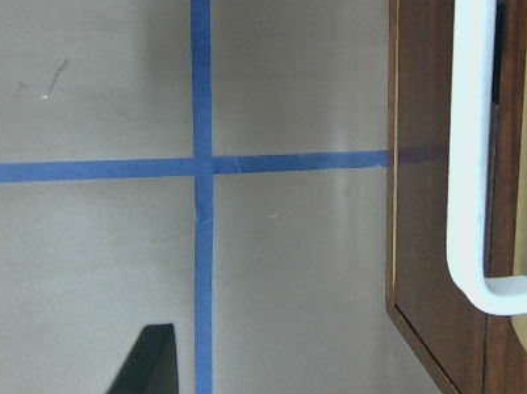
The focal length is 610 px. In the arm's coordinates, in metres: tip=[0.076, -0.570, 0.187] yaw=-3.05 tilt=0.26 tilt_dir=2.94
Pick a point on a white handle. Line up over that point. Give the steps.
White handle: at (497, 296)
Going straight down, the gripper lands at: (252, 161)
Offset right in the image: about 0.055 m
Offset up in the image: about -0.009 m
Image right, in the arm's axes = (cos(yaw), sin(yaw)) = (cos(-3.05), sin(-3.05)) = (-0.996, -0.091)
Image up, in the arm's axes = (-sin(yaw), cos(yaw)) = (0.091, -0.996)
Move = offset right * image right + offset up * image up = 0.055 * (-0.996, -0.091) + (-0.009) * (0.091, -0.996) = (-0.056, 0.004) m
Target = tip + move = (0.076, -0.570) + (-0.056, 0.004) = (0.020, -0.566) m
Distance to move = sqrt((-0.056)^2 + 0.004^2) = 0.056 m
Already lined up (within 0.02 m)? 0.056 >= 0.02, so no
